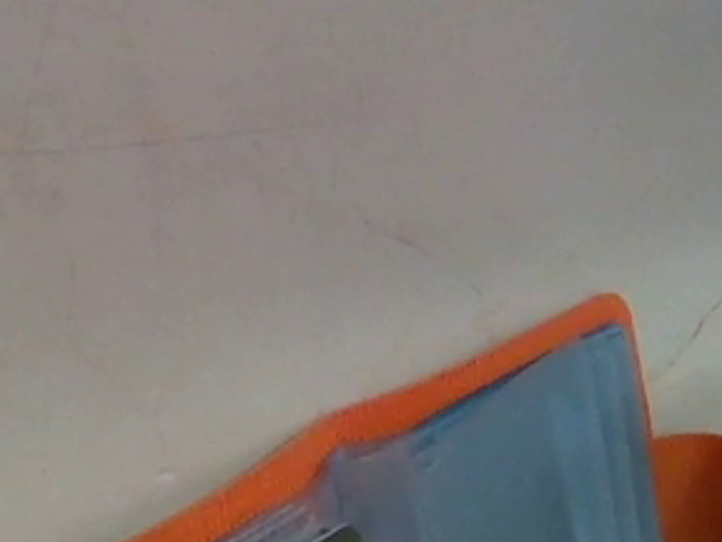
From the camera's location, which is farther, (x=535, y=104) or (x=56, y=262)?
(x=535, y=104)

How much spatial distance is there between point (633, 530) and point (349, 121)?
3.43 inches

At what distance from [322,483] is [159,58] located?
60mm

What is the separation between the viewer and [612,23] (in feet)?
0.617

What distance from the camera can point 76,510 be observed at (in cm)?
11.5

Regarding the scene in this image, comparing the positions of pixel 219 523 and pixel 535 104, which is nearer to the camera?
pixel 219 523

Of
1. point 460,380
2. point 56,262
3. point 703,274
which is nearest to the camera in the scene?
point 56,262

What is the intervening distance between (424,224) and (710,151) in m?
0.081

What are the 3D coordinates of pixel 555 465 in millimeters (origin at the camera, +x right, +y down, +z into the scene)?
(30, 31, 161)

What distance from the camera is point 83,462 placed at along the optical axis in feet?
0.380

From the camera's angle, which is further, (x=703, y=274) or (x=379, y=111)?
(x=703, y=274)

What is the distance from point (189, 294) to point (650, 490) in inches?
3.85

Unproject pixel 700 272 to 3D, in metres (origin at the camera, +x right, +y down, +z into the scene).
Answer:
(0.066, 0.000, 0.205)

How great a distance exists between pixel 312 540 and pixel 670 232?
0.345 feet

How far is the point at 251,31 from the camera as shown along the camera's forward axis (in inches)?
5.32

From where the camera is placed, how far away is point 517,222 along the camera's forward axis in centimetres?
17.0

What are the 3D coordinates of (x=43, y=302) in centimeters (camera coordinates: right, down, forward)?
(-3.8, 0.4, 11.3)

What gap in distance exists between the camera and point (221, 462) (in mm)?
129

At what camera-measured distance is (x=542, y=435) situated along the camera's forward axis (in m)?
0.160

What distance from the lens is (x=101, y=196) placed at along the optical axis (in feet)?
0.391

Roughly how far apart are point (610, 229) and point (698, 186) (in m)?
0.030

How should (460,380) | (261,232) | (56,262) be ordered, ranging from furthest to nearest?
(460,380) → (261,232) → (56,262)

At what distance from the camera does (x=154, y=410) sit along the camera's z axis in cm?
12.3
